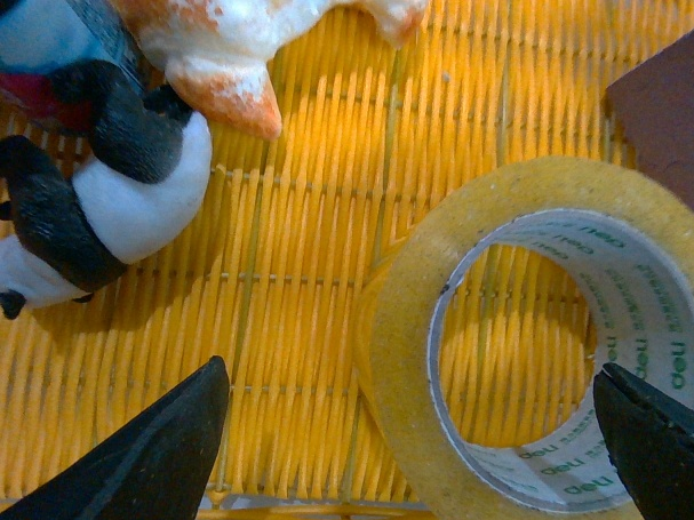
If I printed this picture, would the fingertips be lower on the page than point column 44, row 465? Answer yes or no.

No.

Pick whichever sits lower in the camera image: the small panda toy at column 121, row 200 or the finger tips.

The finger tips are lower in the camera image.

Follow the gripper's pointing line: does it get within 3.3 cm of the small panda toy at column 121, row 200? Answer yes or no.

no

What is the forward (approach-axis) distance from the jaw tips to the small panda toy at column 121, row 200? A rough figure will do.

4 cm or so.

